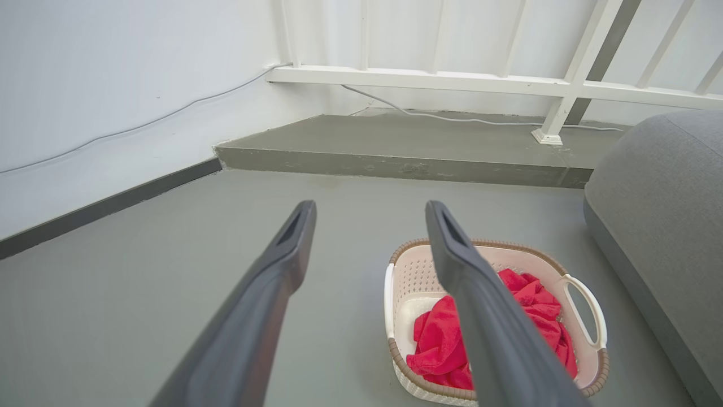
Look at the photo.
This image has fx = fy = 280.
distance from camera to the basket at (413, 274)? 50.3 centimetres
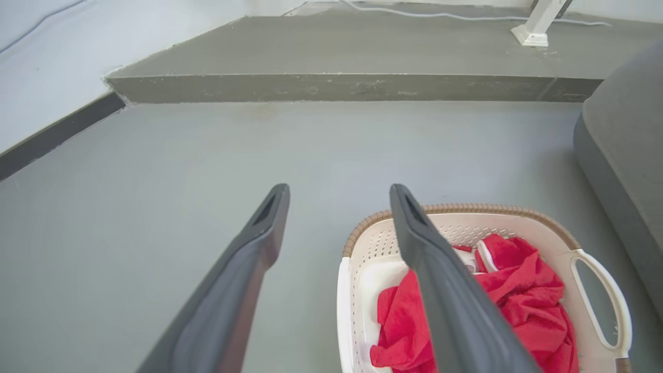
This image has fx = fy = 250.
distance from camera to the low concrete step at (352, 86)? 56.8 centimetres
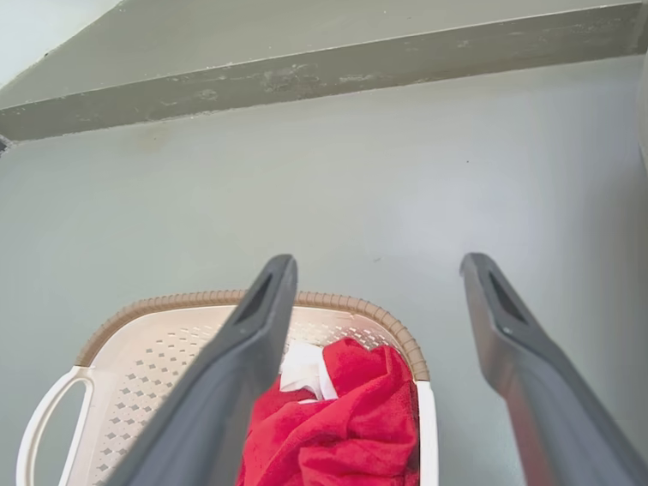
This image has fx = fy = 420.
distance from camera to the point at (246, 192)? 55.9 centimetres
